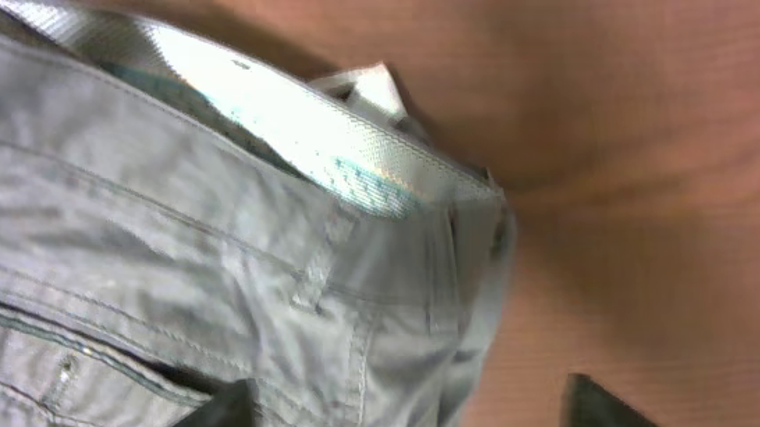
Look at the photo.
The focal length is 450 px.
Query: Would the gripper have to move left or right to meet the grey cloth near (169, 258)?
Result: Left, as far as I can tell.
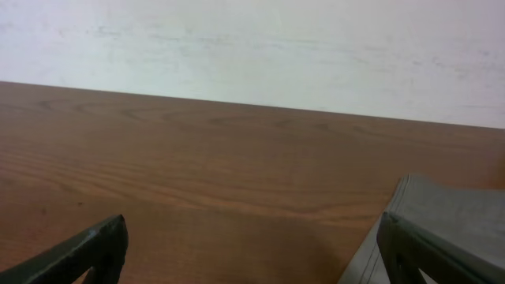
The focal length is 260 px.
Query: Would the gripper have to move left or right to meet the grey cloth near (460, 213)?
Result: Right, as far as I can tell.
